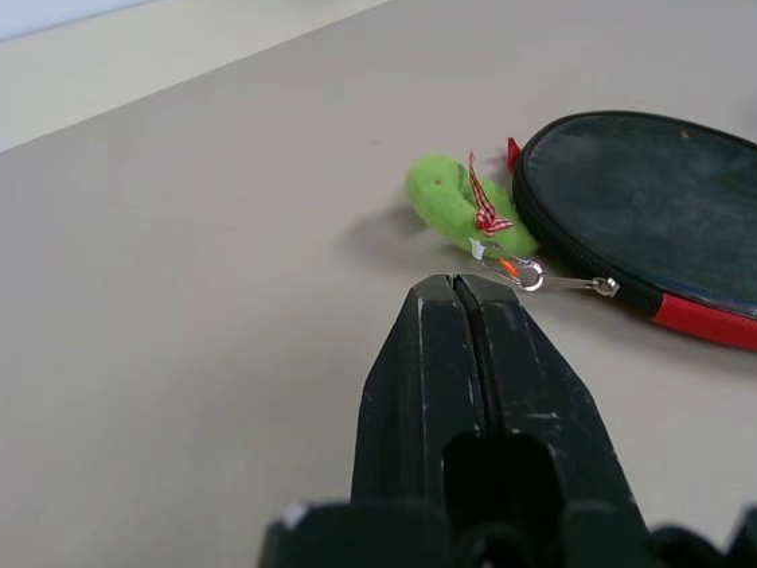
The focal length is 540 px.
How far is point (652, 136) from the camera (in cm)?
30.7
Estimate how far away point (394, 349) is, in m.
0.073
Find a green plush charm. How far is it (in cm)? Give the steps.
Position in the image: (467, 207)
Edge pixels: (420, 157), (508, 252)
Apparent span = sqrt((508 - 420)^2 + (252 - 157)^2) = 129 px
Actual span: about 6.5 cm
Distance from the camera = focal length * actual span / apparent span = 540 * 6.5 / 129 = 27.2 cm
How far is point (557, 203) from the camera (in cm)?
25.2
